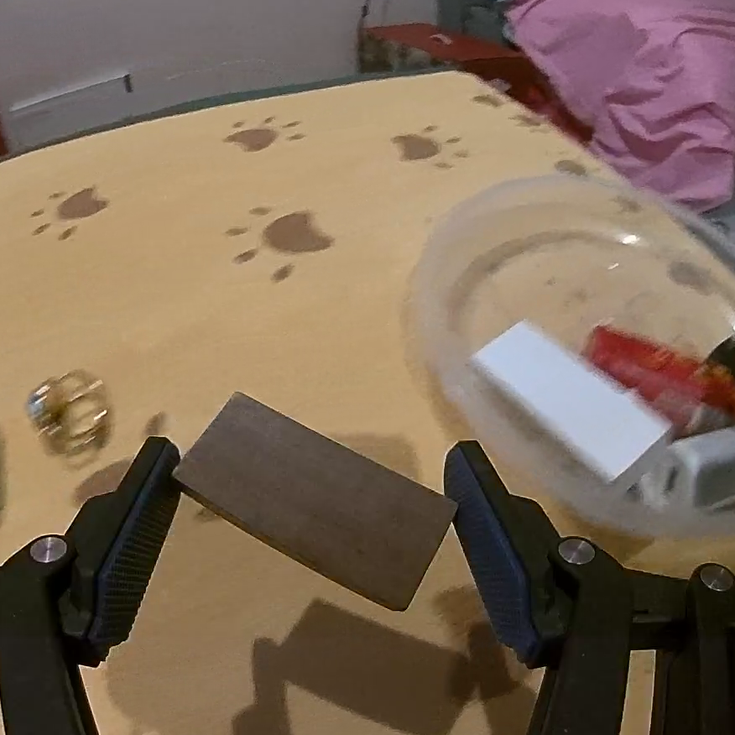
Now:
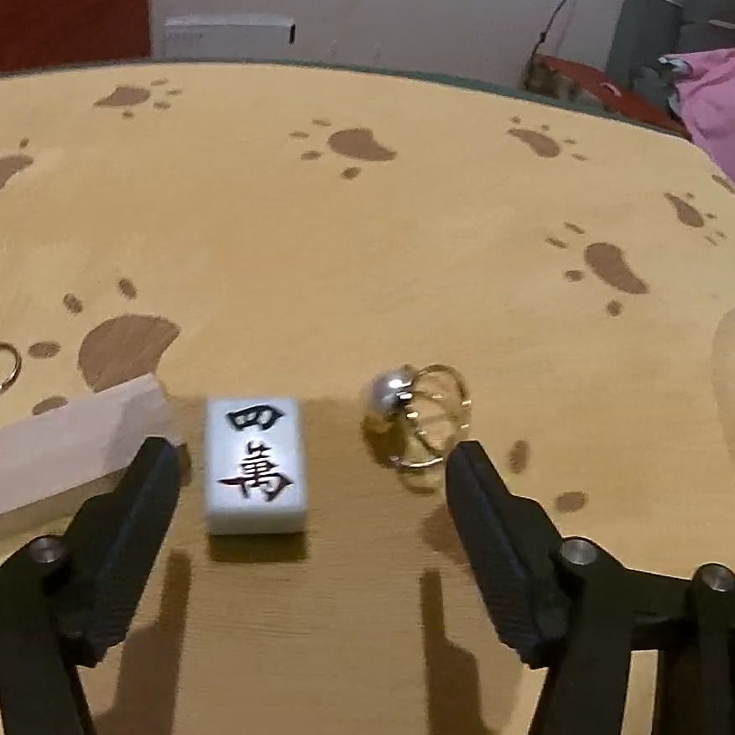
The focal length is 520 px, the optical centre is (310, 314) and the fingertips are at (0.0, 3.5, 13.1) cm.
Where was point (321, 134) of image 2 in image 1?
[54, 206]
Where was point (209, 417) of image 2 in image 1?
out of view
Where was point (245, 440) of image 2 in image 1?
out of view
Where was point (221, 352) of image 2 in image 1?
out of view
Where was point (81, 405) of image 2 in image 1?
out of view
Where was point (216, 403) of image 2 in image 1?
out of view
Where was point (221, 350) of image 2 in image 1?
out of view
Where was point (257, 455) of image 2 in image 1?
out of view
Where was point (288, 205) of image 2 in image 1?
[17, 278]
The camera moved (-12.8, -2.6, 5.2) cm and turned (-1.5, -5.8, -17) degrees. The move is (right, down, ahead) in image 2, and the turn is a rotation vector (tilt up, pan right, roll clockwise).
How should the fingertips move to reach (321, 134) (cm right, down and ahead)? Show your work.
Same point in image 1: (54, 206)
Lens distortion: too large to triangulate
Depth by eye ≈ 30.9 cm
Right of the camera ≈ 0.7 cm
Down from the camera ≈ -11.2 cm
Offset = (right, down, depth) − fingertips = (0.7, -11.2, 30.9) − (0.0, 3.5, 13.1) = (0.7, -14.7, 17.8) cm
Would the fingertips close on that exact spot? no
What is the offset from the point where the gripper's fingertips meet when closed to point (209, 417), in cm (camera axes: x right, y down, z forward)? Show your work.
Same point in image 1: out of view, so can't triangulate
Depth by eye ≈ 14.7 cm
Right of the camera = (x − centre x) × depth ÷ focal length = (209 − 310) × 14.7 ÷ 520 = -2.9 cm
Down from the camera = (y − centre y) × depth ÷ focal length = (417 − 314) × 14.7 ÷ 520 = 2.9 cm
Offset = (right, down, depth) − fingertips = (-2.9, 2.9, 14.7) − (0.0, 3.5, 13.1) = (-2.9, -0.6, 1.6) cm
Would the fingertips close on that exact spot? no
